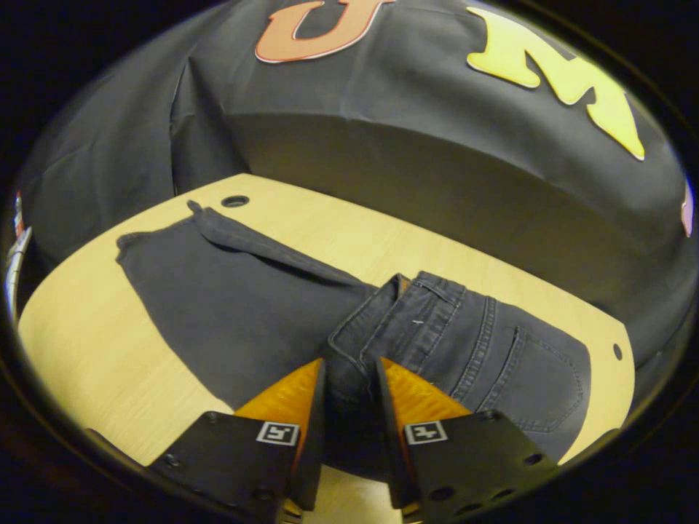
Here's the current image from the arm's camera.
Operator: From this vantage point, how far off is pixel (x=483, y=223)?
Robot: About 327 millimetres from the camera.
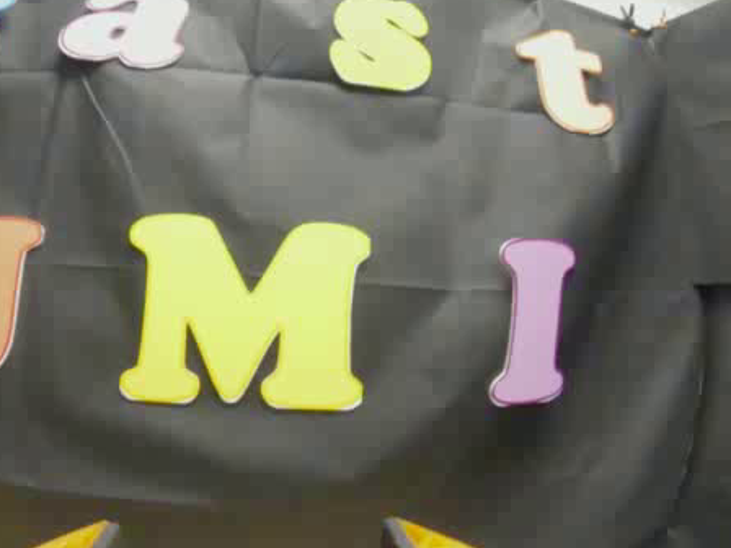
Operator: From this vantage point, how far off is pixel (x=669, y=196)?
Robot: About 1131 millimetres from the camera.
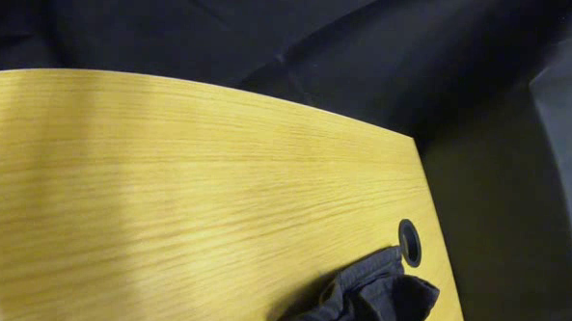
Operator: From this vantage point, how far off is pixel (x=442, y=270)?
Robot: About 405 millimetres from the camera.
